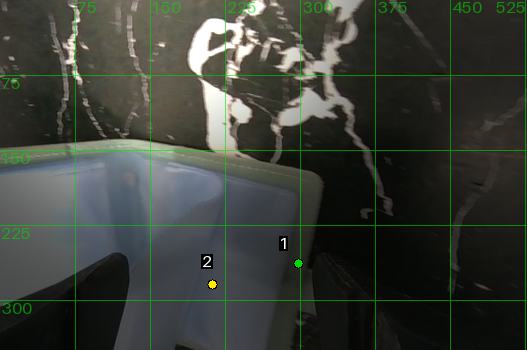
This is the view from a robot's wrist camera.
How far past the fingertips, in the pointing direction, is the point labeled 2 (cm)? 0.8 centimetres
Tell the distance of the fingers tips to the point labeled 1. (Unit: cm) 3.4 centimetres
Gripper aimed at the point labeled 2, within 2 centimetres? no
